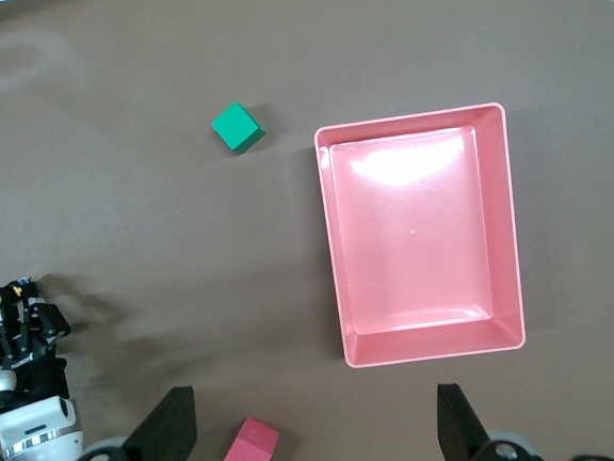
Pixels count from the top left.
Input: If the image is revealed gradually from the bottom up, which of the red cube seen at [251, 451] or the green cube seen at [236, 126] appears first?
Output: the red cube
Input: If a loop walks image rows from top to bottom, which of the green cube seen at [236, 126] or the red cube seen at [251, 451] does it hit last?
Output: the red cube
